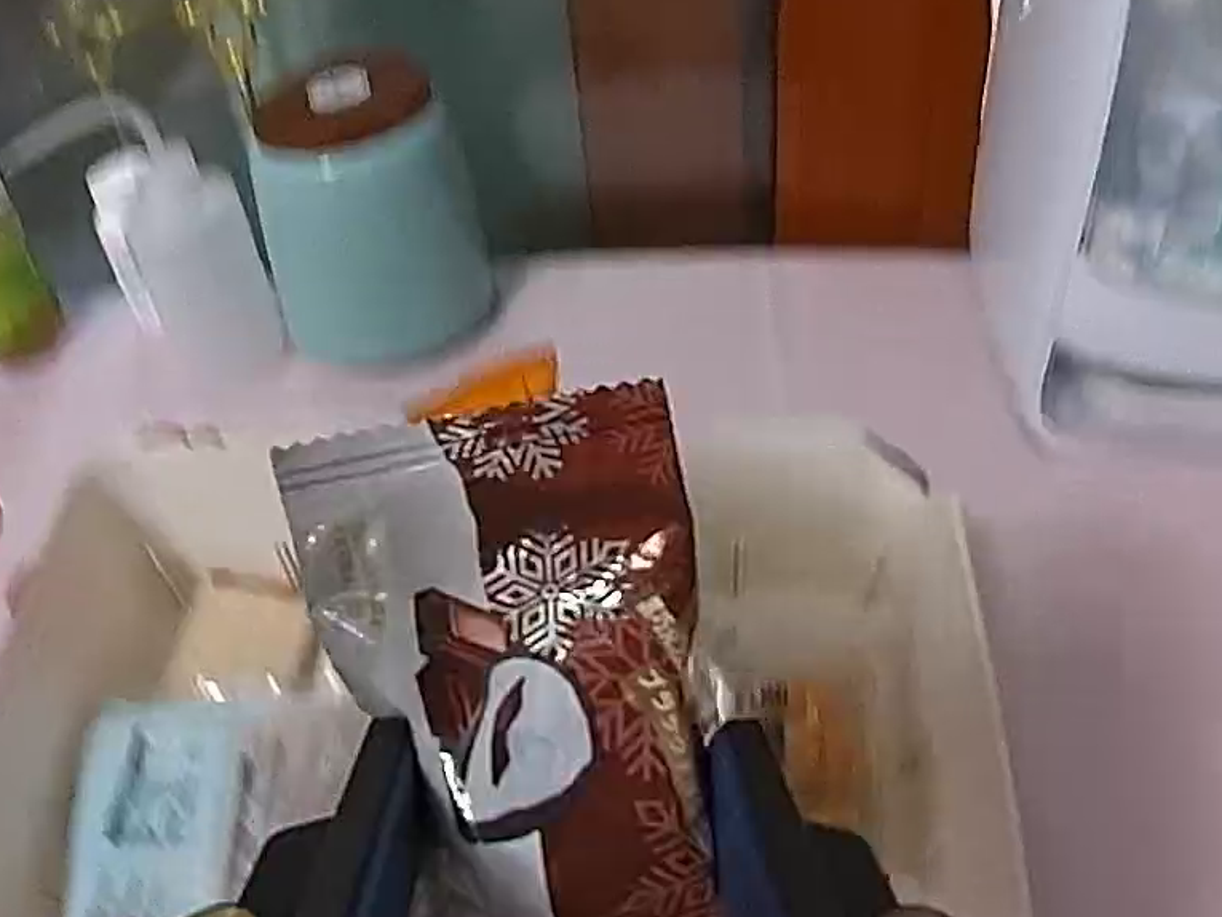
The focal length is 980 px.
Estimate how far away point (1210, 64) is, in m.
0.272
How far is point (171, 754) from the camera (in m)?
0.295
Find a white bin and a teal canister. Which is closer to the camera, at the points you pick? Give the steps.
White bin: at (978, 671), depth ≈ 25.4 cm
Teal canister: at (371, 224), depth ≈ 42.9 cm
Comparison: 25.4 < 42.9
Closer: white bin
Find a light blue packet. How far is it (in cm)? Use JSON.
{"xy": [155, 815], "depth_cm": 28.0}
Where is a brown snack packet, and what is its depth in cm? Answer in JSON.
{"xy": [563, 671], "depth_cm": 11.5}
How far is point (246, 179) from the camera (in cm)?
46.9
